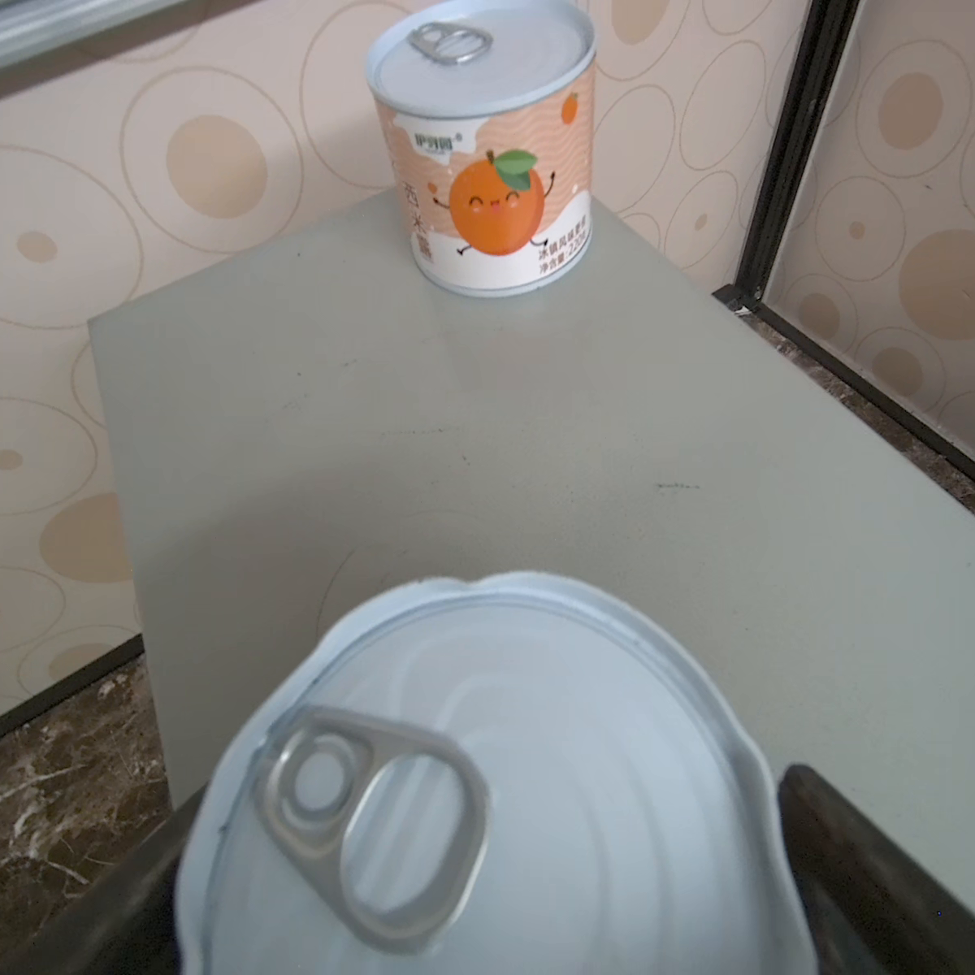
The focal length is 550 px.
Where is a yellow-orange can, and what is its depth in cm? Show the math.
Position in the image: (477, 69)
Endpoints: (388, 148), (591, 148)
Span in the image = 591 - 388 = 203 px
Actual span ≈ 6.7 cm
Distance = focal length · actual span / span in the image = 550 · 6.7 / 203 = 18.2 cm
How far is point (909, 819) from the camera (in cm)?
11.4
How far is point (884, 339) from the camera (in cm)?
62.9
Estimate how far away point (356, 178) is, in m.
0.397
